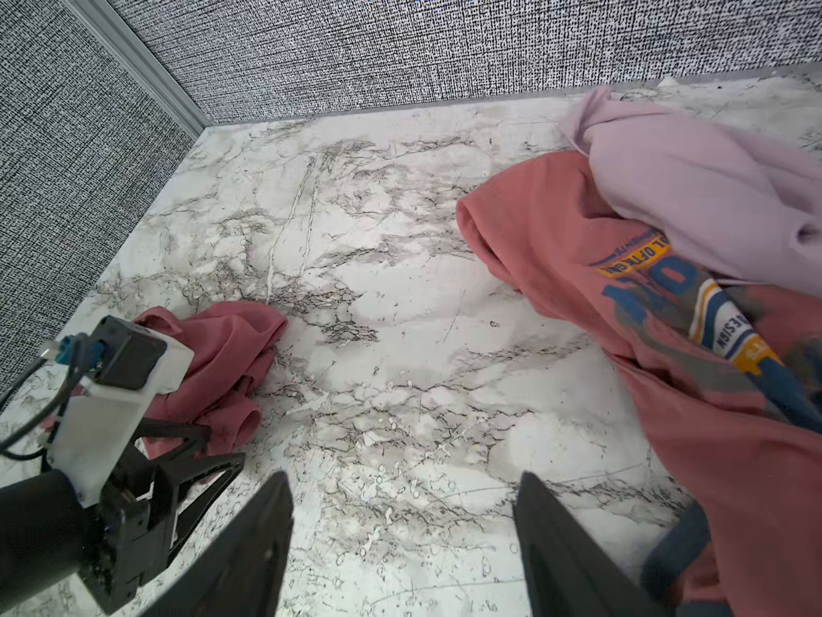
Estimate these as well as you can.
the plain dusty-red soft fabric cloth at [232, 335] left-right relation to gripper	Left
end effector tip to the lilac garment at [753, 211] distance	7.3 inches
the plain dusty-red soft fabric cloth at [232, 335] approach depth from the fingertips	8.7 inches
